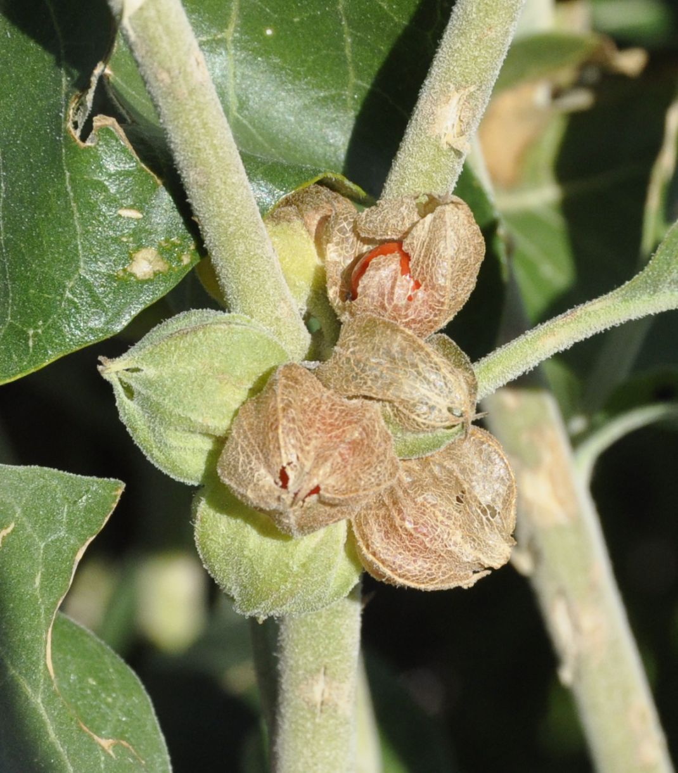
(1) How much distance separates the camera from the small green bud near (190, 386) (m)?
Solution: It's 0.131 meters away.
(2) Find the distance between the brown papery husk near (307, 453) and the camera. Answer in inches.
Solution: Maybe 5.0 inches.
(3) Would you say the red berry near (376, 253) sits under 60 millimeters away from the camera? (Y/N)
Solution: N
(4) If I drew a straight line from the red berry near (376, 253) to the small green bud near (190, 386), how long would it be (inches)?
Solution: Best guess: 0.8 inches.
